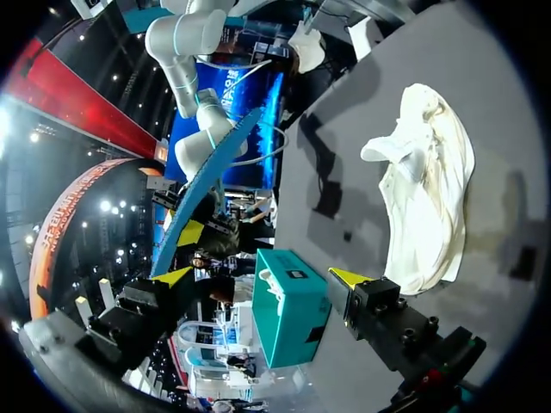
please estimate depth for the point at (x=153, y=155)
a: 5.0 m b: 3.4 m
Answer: a
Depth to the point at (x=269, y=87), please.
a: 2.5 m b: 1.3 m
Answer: a
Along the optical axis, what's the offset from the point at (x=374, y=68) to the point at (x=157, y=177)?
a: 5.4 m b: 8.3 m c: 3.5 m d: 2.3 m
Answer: a
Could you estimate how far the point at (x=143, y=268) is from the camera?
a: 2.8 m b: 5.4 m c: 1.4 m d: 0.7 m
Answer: b
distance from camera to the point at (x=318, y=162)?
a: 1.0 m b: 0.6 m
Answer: b
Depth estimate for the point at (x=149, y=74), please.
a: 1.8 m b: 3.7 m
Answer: b
